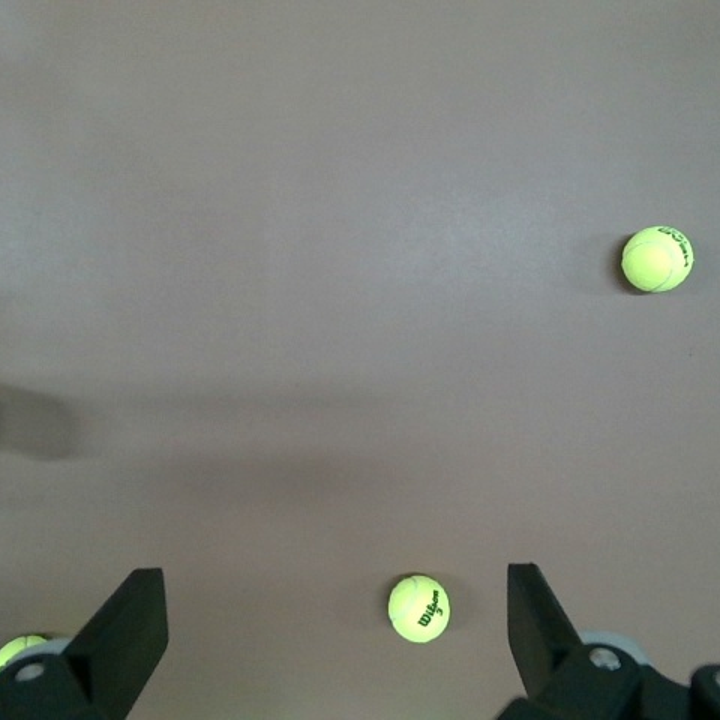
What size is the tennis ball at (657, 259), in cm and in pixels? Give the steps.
Actual size ≈ 6.5 cm
Edges: (657, 227), (657, 291)
Size in the image = 291 − 227 = 64 px
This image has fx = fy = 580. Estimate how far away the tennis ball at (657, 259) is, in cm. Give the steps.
Distance from the camera = focal length × actual size ÷ size in the image = 580 × 6.5 ÷ 64 = 58.9 cm
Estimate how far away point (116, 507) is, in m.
0.677
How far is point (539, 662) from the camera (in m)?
0.121
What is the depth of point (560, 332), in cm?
64.1
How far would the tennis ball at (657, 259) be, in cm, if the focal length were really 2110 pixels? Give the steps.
Distance from the camera = focal length × actual size ÷ size in the image = 2110 × 6.5 ÷ 64 = 214.3 cm
